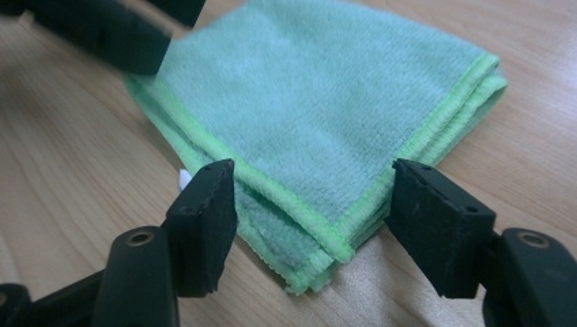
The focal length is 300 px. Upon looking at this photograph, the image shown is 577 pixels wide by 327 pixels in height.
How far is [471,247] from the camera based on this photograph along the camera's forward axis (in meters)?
0.07

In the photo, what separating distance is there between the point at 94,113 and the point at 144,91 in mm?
51

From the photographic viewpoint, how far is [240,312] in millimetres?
99

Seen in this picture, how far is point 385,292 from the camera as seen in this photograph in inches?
3.87

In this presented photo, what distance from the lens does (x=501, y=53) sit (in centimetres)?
15.9

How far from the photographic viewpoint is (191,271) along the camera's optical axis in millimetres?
67

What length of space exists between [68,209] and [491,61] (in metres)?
0.19

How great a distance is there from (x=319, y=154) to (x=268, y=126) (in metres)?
0.02

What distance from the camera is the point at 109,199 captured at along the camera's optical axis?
0.13m

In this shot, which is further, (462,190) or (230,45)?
(230,45)

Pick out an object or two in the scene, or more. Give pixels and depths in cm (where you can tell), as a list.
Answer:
- cloth (320, 96): 11.8 cm
- small white tag (184, 179)

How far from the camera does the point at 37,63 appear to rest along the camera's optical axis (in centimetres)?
19.5

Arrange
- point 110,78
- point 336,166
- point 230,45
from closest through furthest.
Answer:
point 336,166 → point 230,45 → point 110,78

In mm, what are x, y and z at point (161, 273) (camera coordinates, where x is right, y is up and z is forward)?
(-23, -20, 53)

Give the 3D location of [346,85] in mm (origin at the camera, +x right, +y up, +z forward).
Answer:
(23, 31, 118)

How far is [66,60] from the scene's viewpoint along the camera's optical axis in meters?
0.19

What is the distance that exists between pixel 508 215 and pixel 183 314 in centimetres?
12.2

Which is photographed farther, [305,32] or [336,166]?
[305,32]
